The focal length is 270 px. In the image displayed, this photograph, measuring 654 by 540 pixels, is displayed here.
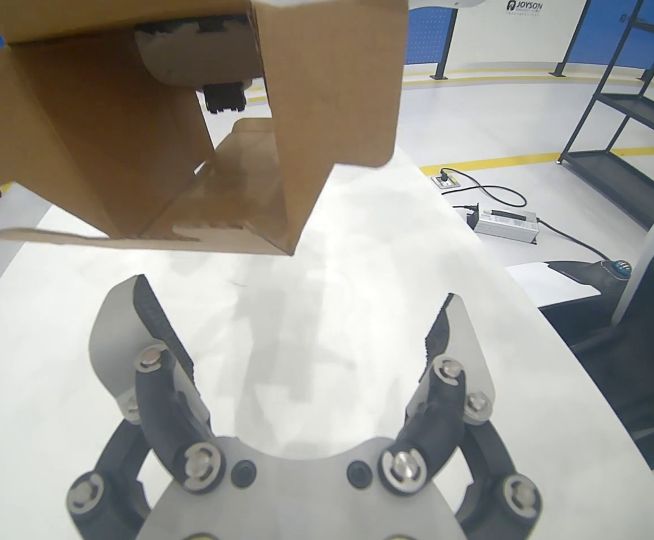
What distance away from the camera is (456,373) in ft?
0.268

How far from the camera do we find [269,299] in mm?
276

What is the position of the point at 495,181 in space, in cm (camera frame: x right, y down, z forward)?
(93.9, -49.3, 157.5)

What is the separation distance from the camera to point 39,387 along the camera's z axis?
0.197 m

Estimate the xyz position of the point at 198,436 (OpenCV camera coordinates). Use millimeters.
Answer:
(-31, 40, 60)

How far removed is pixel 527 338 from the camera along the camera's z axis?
0.261 m

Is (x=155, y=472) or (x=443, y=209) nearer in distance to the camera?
(x=155, y=472)

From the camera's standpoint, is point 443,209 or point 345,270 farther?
point 443,209

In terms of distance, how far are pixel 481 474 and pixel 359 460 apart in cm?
3.8

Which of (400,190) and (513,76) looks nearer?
(400,190)

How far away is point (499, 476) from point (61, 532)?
0.841ft

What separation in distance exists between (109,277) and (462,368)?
353mm

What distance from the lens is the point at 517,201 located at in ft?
4.770

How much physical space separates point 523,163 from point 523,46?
2.072 m

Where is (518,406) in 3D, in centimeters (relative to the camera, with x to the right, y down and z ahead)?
(15.4, 10.8, 21.5)

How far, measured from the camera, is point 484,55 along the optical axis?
9.184 feet

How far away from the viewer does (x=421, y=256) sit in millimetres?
330

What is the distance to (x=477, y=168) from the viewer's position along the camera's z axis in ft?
5.498

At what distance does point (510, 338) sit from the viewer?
0.259 m

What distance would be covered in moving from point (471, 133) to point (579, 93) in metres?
1.663

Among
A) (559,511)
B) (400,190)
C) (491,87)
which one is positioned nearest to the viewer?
(559,511)

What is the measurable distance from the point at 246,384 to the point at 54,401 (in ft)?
0.535

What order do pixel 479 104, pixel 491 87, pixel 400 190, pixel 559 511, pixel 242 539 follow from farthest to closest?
pixel 491 87, pixel 479 104, pixel 400 190, pixel 559 511, pixel 242 539
